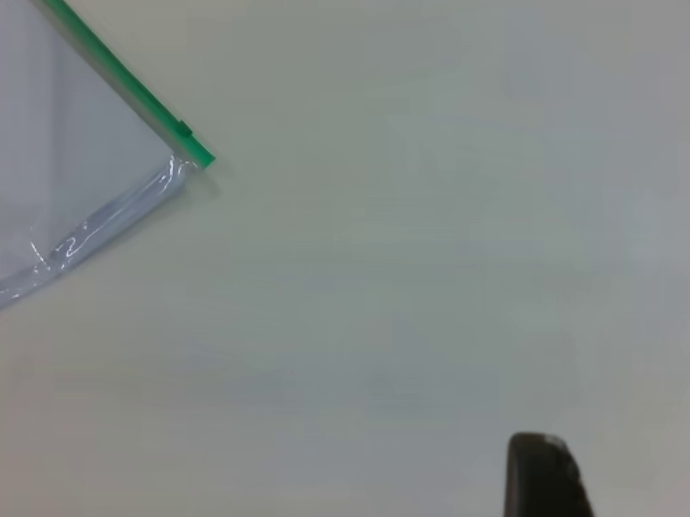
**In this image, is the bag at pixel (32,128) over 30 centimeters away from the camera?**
Yes.

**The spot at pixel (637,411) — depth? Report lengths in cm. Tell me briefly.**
Close to 50.1 centimeters.

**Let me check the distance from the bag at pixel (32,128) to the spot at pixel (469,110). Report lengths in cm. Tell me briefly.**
Straight line: 30.7 centimeters.

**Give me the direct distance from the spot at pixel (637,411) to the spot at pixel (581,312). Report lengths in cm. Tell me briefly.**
Best guess: 6.9 centimeters.

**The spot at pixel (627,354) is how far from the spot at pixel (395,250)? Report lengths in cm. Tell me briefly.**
Roughly 15.9 centimeters.

